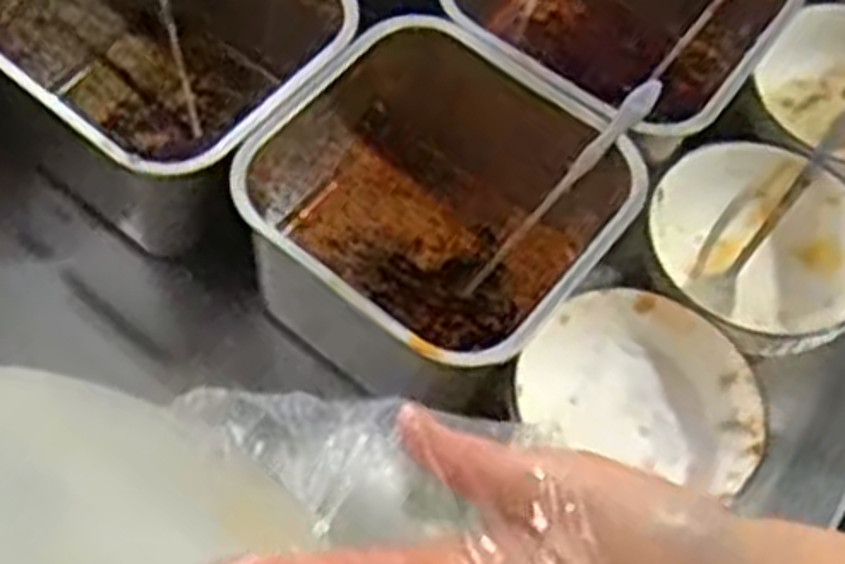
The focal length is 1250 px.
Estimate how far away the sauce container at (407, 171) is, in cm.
62.2
